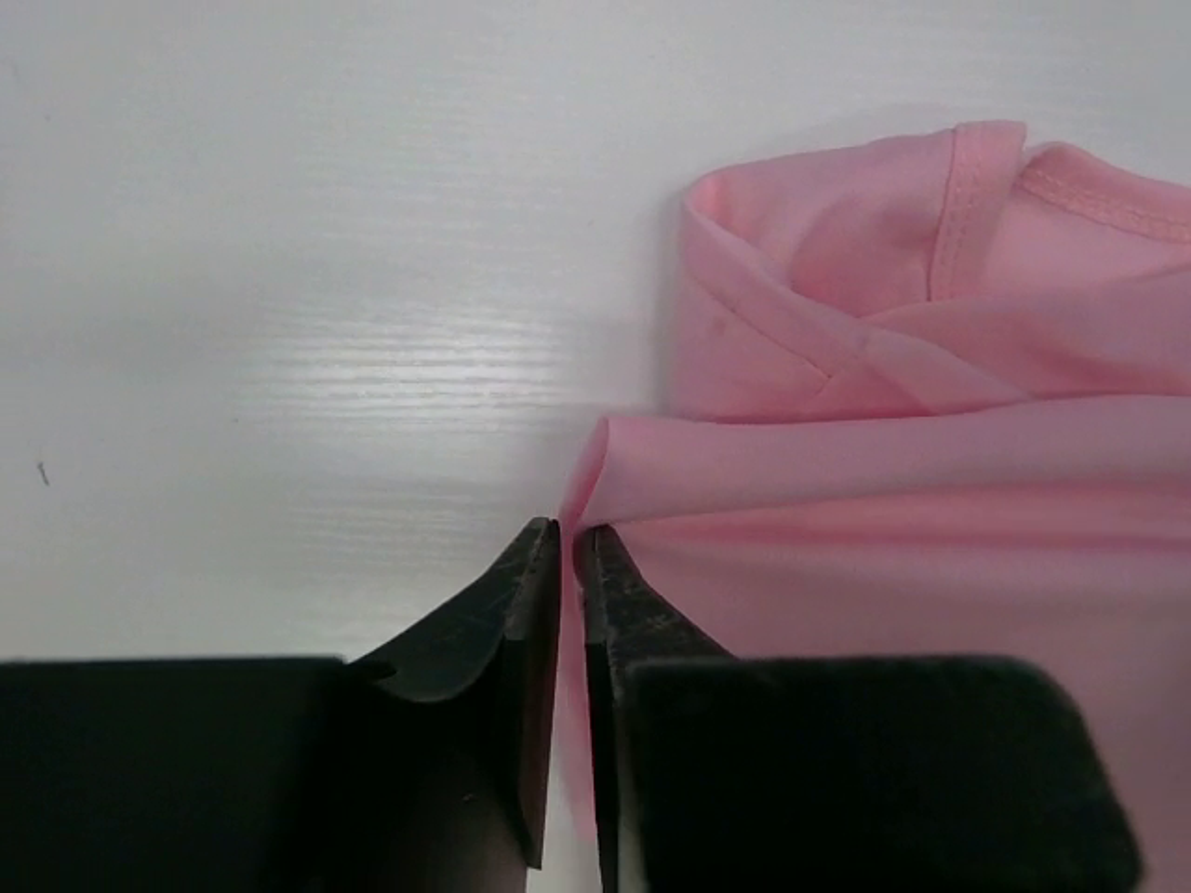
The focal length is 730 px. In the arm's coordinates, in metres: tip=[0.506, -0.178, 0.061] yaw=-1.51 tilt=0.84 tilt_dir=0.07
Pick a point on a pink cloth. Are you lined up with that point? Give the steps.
Pink cloth: pixel (923, 447)
Going straight down, the gripper lands at: (580, 512)
Gap right in the image ≈ 0.075 m
Gap up in the image ≈ 0.017 m
Image right, in the arm's axes = (cos(yaw), sin(yaw)) = (cos(-1.51), sin(-1.51)) = (0.061, -0.998)
Image up, in the arm's axes = (-sin(yaw), cos(yaw)) = (0.998, 0.061)
Move = gap right × image right + gap up × image up = 0.075 × (0.061, -0.998) + 0.017 × (0.998, 0.061) = (0.022, -0.074) m
Target = tip + move = (0.506, -0.178) + (0.022, -0.074) = (0.528, -0.252) m
Length of the move = √(0.022² + (-0.074)²) = 0.077 m
Lined up (within 0.02 m)? 0.077 ≥ 0.02, so no
